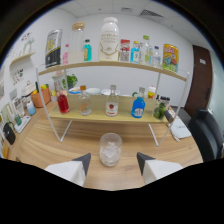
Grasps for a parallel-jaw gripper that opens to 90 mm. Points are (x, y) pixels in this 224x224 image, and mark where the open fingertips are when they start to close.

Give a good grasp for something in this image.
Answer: [[96, 146], [124, 147]]

